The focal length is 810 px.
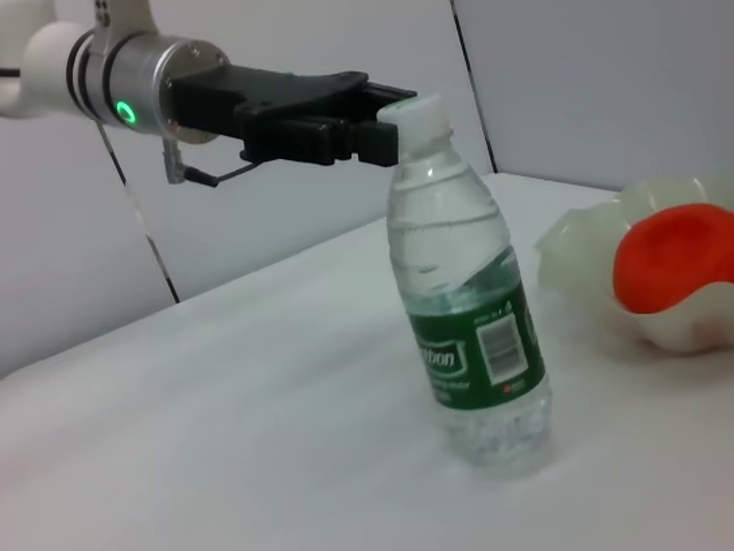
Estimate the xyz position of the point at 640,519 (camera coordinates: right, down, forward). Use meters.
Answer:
(0.122, 0.109, 0.359)

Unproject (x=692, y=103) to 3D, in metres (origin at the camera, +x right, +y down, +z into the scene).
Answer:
(0.264, -0.139, 0.660)

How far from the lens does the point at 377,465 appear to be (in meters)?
0.468

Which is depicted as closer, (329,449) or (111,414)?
(329,449)

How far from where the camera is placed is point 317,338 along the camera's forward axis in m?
0.678

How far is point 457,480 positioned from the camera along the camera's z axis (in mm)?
430

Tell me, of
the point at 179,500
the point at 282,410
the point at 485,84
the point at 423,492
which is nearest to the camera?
the point at 423,492

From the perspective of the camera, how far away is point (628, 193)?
0.607 meters

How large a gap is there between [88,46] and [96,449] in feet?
0.977

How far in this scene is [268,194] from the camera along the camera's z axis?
92.5cm

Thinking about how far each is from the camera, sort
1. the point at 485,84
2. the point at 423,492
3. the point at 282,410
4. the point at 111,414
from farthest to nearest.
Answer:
the point at 485,84
the point at 111,414
the point at 282,410
the point at 423,492

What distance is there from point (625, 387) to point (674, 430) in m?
0.055

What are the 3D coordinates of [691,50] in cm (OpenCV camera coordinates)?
(25.3, -17.5, 63.7)

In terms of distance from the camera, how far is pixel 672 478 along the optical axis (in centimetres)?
37.7

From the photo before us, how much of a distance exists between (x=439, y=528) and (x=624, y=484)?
9.1 cm

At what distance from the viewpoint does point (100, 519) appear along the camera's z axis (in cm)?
51.2

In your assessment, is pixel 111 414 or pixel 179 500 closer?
pixel 179 500

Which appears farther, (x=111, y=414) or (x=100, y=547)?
(x=111, y=414)

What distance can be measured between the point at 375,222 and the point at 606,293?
479 millimetres

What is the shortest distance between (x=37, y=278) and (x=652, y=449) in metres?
0.666

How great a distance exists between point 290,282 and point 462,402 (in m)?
0.460

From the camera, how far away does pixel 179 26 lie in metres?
0.842

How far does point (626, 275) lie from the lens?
486 millimetres
